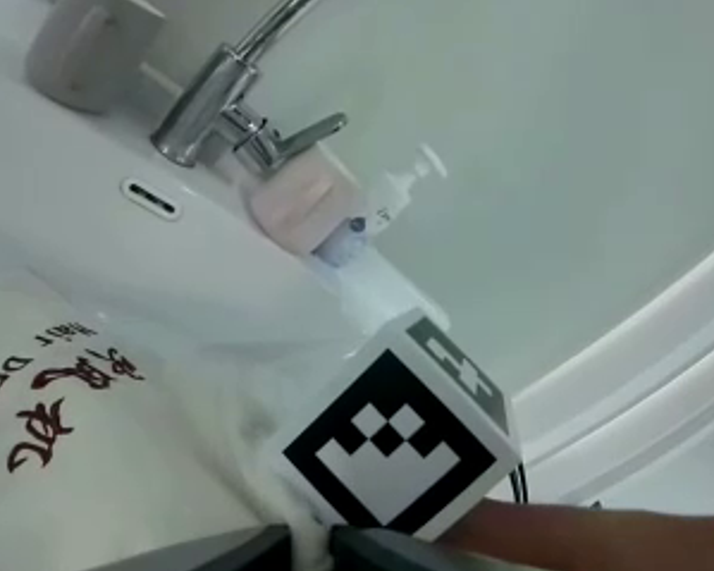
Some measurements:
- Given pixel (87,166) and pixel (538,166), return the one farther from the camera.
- pixel (538,166)
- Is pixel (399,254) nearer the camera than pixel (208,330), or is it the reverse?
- pixel (208,330)
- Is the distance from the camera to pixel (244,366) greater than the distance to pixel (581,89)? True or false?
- false
